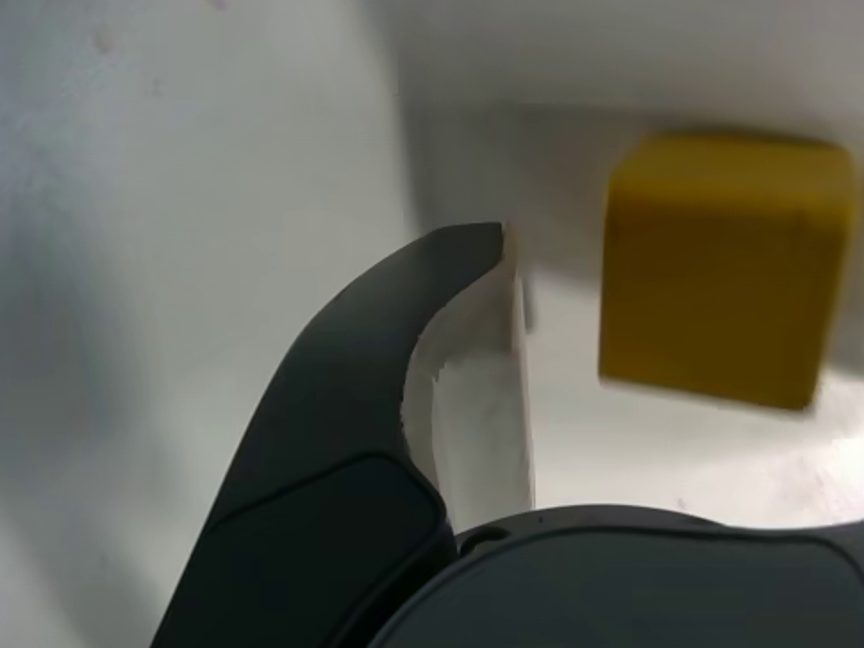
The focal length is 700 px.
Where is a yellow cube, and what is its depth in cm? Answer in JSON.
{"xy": [727, 270], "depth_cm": 11.8}
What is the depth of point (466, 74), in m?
0.15
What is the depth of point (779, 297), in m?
0.12
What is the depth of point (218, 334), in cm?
22.1
